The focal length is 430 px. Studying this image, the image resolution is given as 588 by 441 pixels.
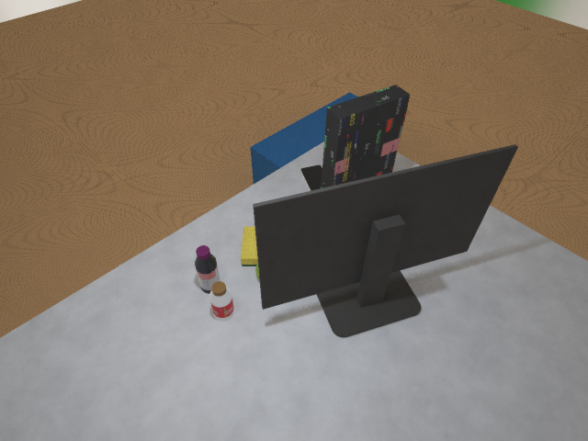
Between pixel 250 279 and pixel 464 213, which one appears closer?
pixel 464 213

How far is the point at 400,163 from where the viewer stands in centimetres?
135.2

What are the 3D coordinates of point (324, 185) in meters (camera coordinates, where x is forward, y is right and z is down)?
(1.143, 0.082, -0.094)

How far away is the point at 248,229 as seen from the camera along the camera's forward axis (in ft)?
3.67

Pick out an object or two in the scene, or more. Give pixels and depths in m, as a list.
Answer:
- bottle (221,301): 0.920 m
- box (363,136): 1.035 m
- monitor (369,236): 0.839 m

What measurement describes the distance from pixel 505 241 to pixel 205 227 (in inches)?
31.71

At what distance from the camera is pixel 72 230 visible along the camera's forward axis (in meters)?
2.38

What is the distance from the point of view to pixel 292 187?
127.4cm

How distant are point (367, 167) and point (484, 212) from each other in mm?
325

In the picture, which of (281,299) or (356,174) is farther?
(356,174)

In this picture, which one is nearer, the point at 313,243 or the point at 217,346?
the point at 313,243

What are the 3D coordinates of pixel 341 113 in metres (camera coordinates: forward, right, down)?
(0.967, 0.107, -0.241)

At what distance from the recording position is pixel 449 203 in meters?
0.85

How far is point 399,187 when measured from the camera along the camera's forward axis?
0.76 meters

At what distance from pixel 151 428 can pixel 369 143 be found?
787 mm

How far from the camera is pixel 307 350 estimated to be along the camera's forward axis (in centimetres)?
92.8

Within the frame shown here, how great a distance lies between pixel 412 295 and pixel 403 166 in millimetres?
482

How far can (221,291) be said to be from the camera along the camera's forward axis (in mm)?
907
